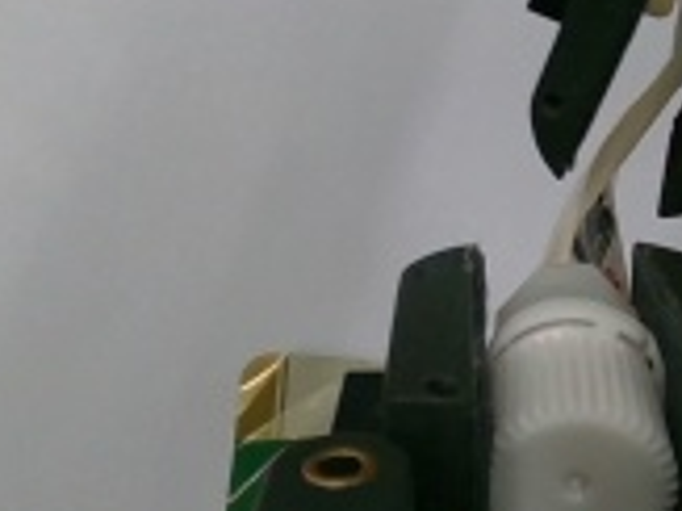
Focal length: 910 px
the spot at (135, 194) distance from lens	33.6 cm
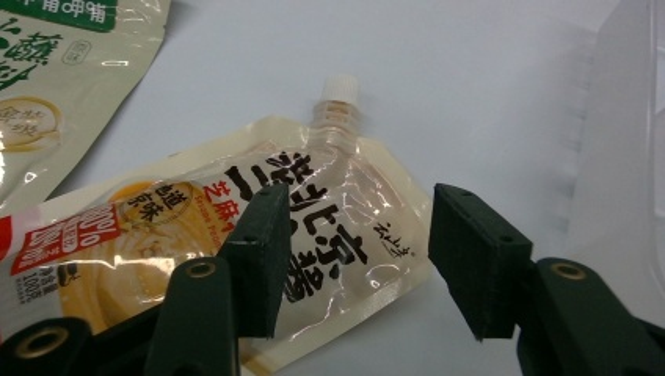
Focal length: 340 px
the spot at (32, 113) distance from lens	14.1 cm
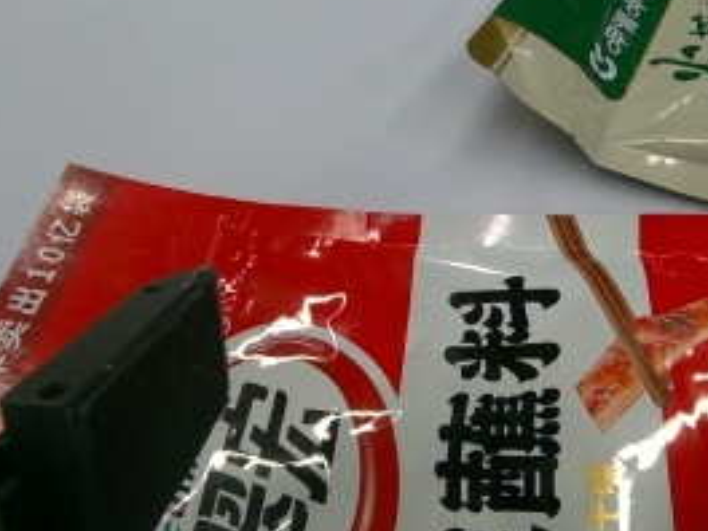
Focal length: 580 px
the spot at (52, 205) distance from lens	16.7 cm
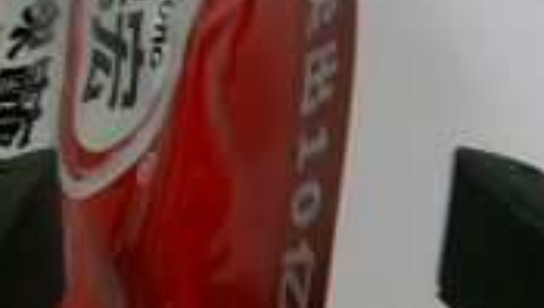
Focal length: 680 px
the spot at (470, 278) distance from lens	9.7 cm
